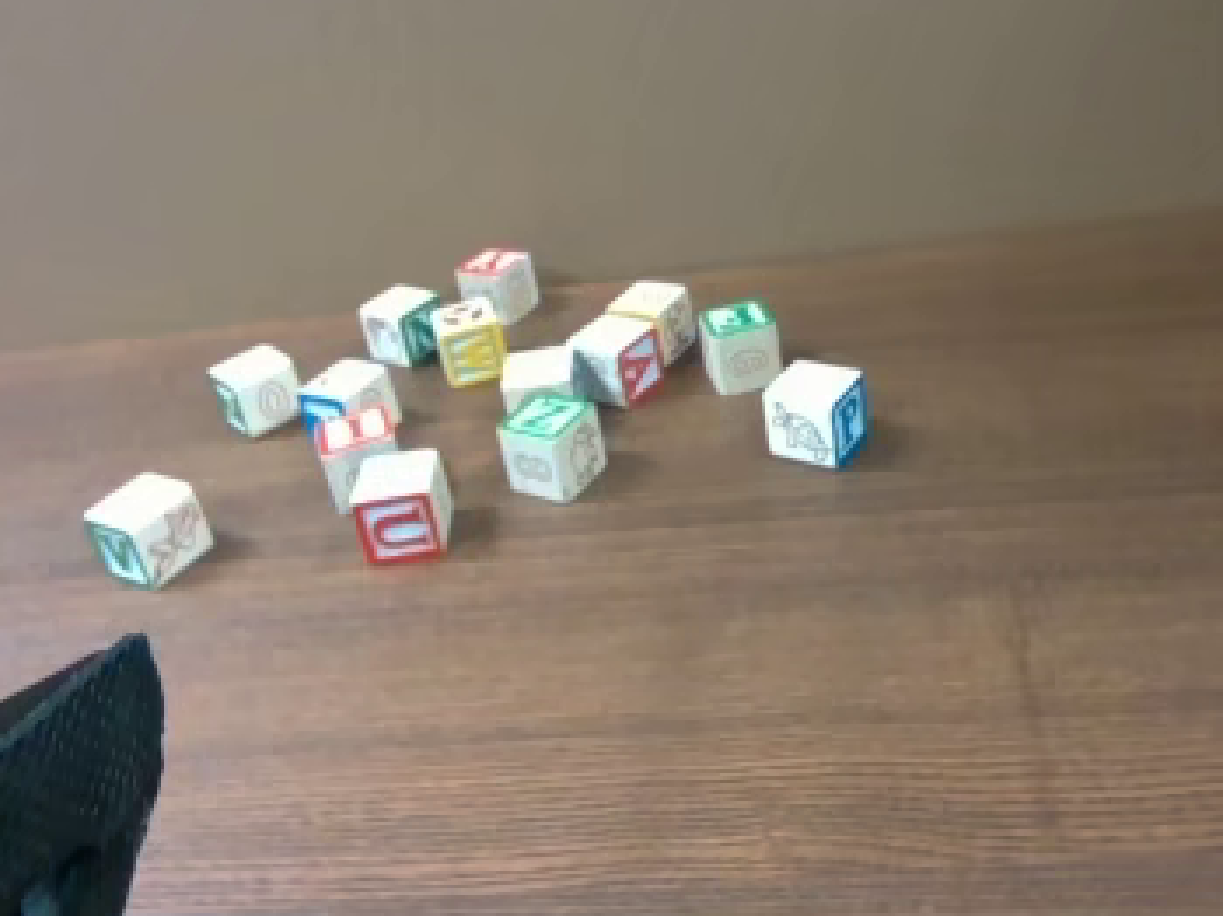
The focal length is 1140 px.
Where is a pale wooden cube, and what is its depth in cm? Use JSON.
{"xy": [148, 522], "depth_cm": 43.3}
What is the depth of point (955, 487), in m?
0.428
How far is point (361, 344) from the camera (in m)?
0.617
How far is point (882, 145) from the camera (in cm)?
61.6
